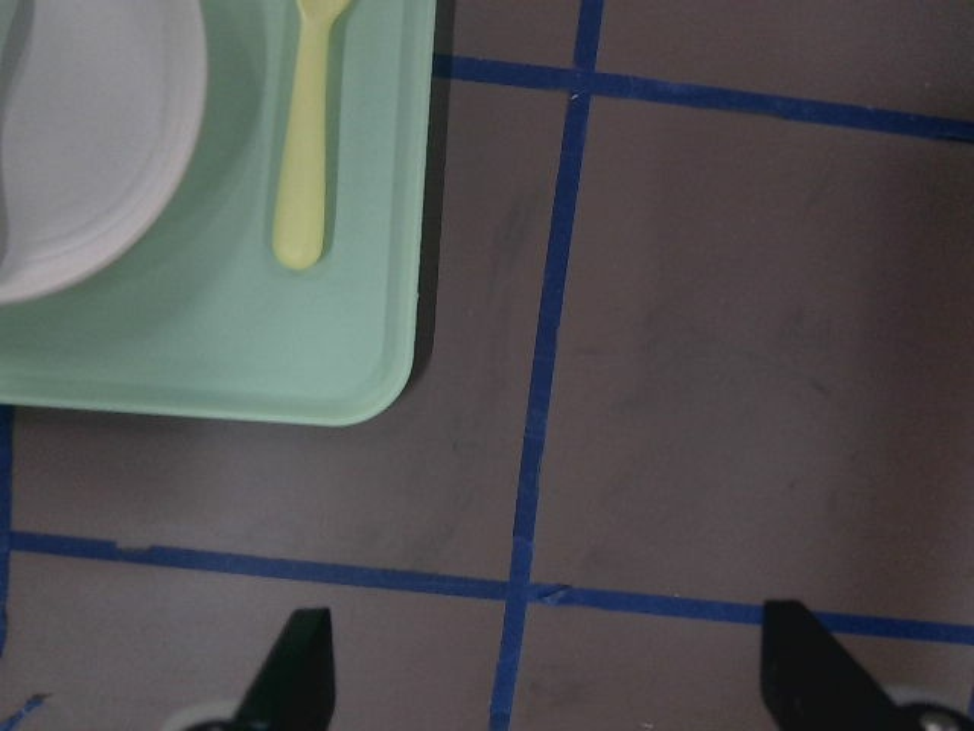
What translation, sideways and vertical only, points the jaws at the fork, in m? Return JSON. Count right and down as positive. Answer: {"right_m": -0.097, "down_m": -0.108}
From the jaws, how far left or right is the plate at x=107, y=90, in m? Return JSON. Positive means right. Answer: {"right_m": -0.178}
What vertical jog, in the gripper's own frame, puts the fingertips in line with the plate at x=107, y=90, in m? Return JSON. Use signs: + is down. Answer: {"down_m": -0.162}
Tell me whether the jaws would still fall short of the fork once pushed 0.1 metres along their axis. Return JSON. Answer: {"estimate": true}
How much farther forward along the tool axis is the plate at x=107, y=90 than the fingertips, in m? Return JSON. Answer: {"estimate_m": 0.158}
